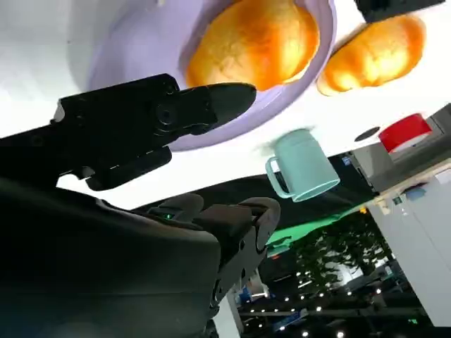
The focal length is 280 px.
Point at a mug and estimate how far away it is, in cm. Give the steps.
Location: (309, 174)
Opposite edges: (271, 183), (322, 152)
Apparent size = sqrt((322 - 271)^2 + (183 - 152)^2) = 60 px
Physical size ≈ 9.1 cm
Depth = focal length * physical size / apparent size = 280 * 9.1 / 60 = 42.5 cm
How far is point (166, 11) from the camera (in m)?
0.170
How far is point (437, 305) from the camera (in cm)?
221.9
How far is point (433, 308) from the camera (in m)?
2.259
